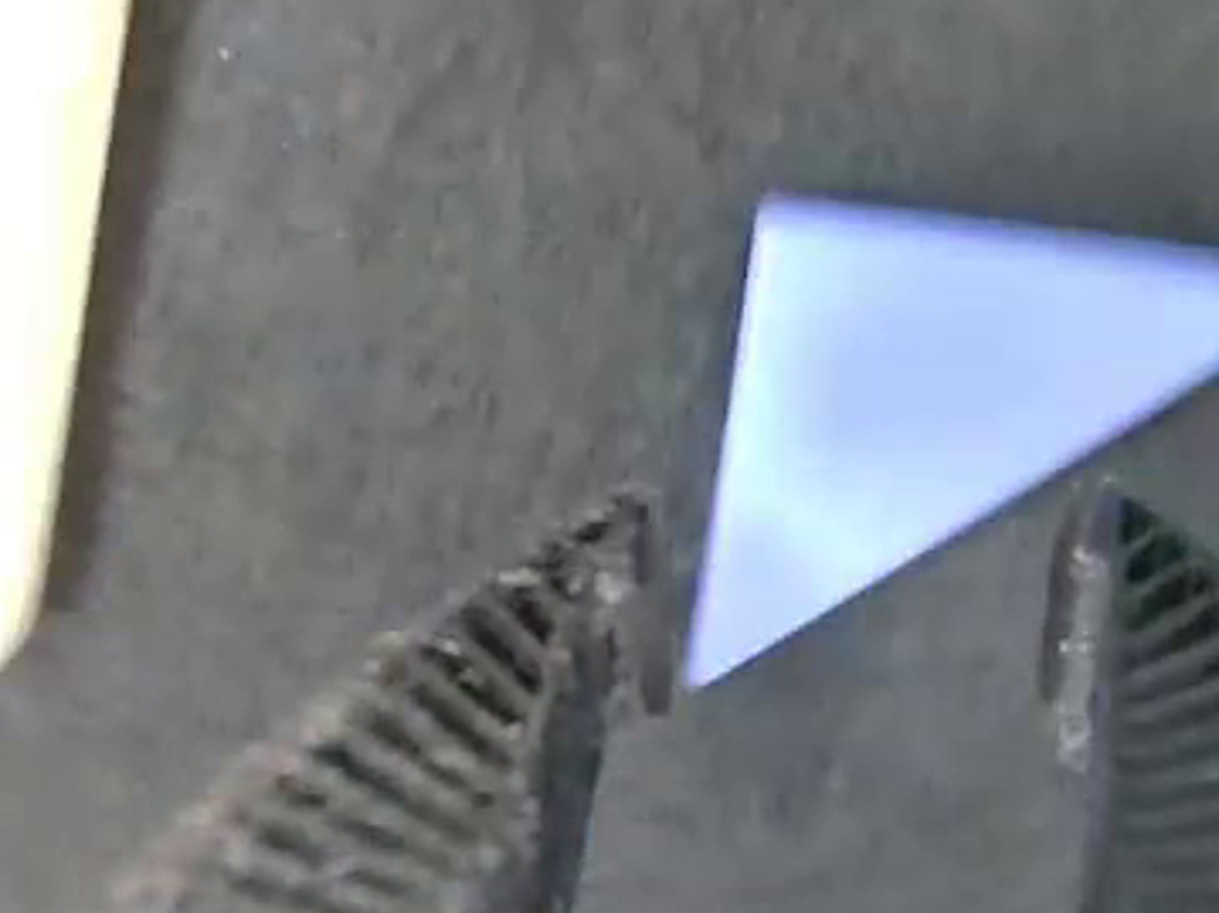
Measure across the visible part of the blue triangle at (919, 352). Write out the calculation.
Real size ≈ 3.2 cm
Edge pixels: (827, 200), (1006, 496)
Size in the image = √((1006 − 827)² + (496 − 200)²) = 346 px
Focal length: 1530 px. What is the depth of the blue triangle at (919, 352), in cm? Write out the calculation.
Distance from the camera = focal length × real size / size in the image = 1530 × 3.2 / 346 = 14.2 cm
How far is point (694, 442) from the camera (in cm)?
14.9
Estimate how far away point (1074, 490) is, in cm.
15.2
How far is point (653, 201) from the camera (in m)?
0.139
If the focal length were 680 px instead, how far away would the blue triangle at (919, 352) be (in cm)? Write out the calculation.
Distance from the camera = focal length × real size / size in the image = 680 × 3.2 / 346 = 6.3 cm
